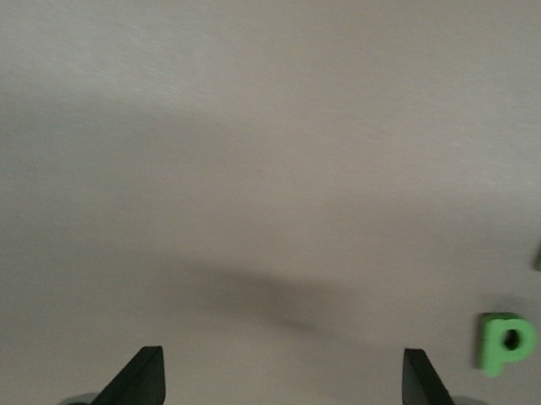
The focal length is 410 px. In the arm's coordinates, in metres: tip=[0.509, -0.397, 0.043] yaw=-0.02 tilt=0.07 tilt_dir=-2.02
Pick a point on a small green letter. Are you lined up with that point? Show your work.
Small green letter: pixel (509, 336)
Where the gripper would land: (292, 320)
Error right in the image ≈ 0.113 m
Error up in the image ≈ -0.010 m
Image right, in the arm's axes = (cos(yaw), sin(yaw)) = (cos(-0.02), sin(-0.02)) = (1.000, -0.020)
Image up, in the arm's axes = (-sin(yaw), cos(yaw)) = (0.020, 1.000)
Move = error right × image right + error up × image up = 0.113 × (1.000, -0.020) + (-0.010) × (0.020, 1.000) = (0.113, -0.012) m
Target = tip + move = (0.509, -0.397) + (0.113, -0.012) = (0.622, -0.409) m
Length of the move = √(0.113² + (-0.012)²) = 0.114 m
Lined up (within 0.02 m)? 0.114 ≥ 0.02, so no
